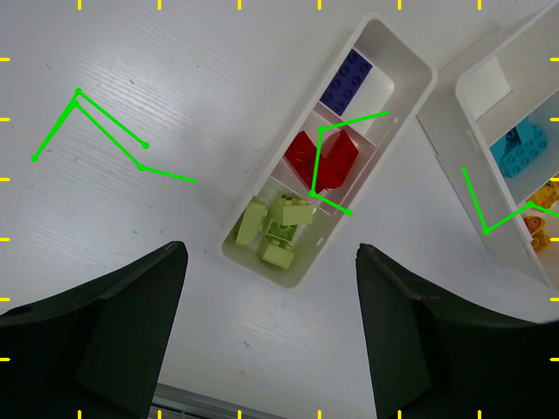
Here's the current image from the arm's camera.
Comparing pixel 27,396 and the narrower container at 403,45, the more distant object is the narrower container at 403,45.
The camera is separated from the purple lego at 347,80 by 36.4 centimeters.
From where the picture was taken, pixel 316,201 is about 39.2 centimeters away.
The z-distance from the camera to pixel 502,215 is 37.9 centimeters.
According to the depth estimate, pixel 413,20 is 37.7 centimeters from the camera.
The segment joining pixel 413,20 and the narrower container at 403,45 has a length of 8.6 centimeters.
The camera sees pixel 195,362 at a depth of 40.9 centimeters.
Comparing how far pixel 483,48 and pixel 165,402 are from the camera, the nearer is pixel 483,48.
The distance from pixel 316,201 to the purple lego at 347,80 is 13.4 centimeters.
